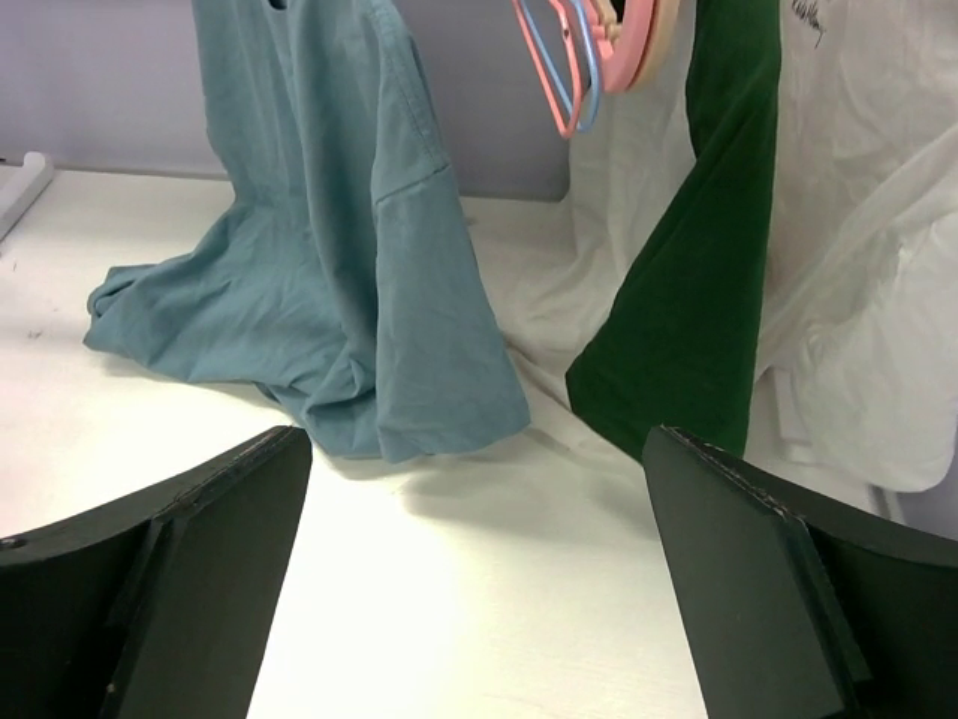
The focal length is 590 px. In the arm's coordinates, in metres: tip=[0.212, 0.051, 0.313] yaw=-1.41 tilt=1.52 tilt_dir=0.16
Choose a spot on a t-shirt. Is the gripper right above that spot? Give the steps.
T-shirt: pixel (346, 255)
Going straight down, the gripper lands at: (496, 679)
Error right in the image ≈ -0.103 m
Error up in the image ≈ 0.256 m
Image right, in the arm's axes = (cos(yaw), sin(yaw)) = (cos(-1.41), sin(-1.41)) = (0.160, -0.987)
Image up, in the arm's axes = (-sin(yaw), cos(yaw)) = (0.987, 0.160)
Move = error right · image right + error up · image up = -0.103 · (0.160, -0.987) + 0.256 · (0.987, 0.160) = (0.236, 0.143) m
Target = tip + move = (0.212, 0.051) + (0.236, 0.143) = (0.448, 0.194) m
Length of the move = √(0.236² + 0.143²) = 0.276 m
Lined up (within 0.02 m)? 0.276 ≥ 0.02, so no
